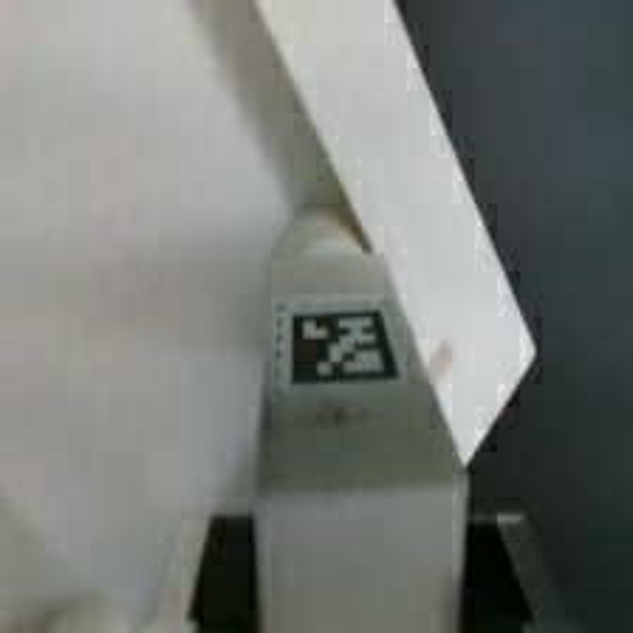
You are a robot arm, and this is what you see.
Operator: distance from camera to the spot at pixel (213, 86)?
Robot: 13.7 centimetres
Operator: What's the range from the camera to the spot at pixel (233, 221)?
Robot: 14.5 centimetres
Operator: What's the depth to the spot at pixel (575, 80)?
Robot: 15.6 centimetres
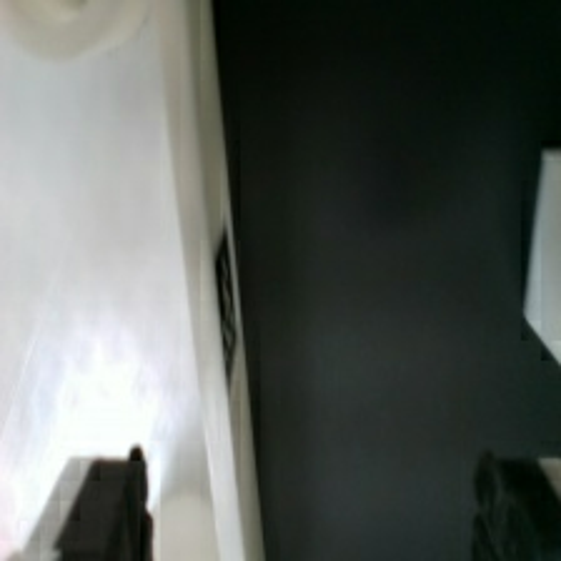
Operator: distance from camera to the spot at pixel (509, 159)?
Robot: 11.3 centimetres
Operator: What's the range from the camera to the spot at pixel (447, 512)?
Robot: 13.7 centimetres
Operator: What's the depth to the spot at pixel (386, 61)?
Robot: 10.8 centimetres
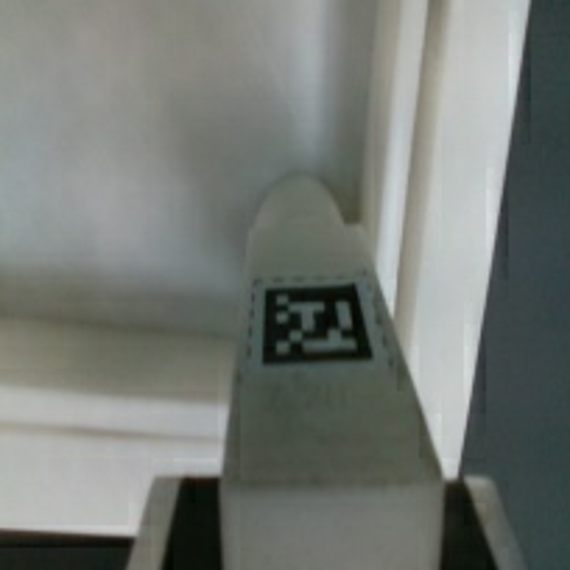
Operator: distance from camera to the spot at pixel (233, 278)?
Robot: 15.0 centimetres
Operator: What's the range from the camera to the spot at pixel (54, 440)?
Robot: 13.4 centimetres
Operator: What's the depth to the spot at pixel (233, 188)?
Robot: 14.3 centimetres
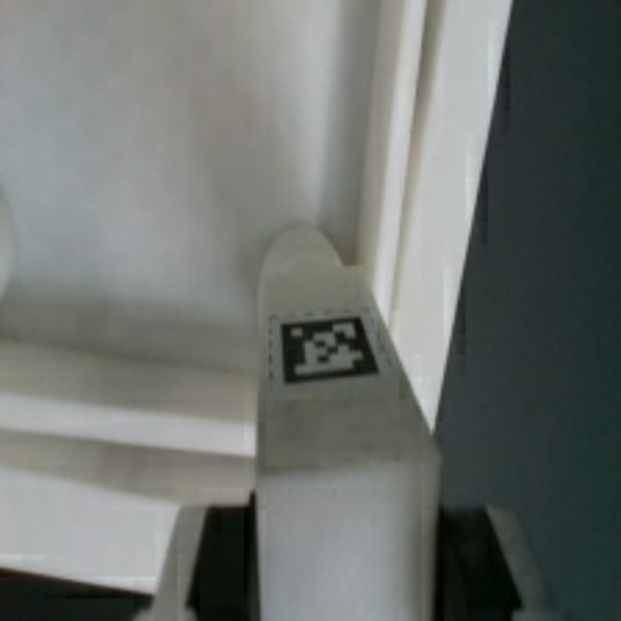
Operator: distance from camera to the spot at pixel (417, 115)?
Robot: 13.5 centimetres
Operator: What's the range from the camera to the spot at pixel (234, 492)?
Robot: 15.2 centimetres
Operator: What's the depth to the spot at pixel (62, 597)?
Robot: 17.4 centimetres
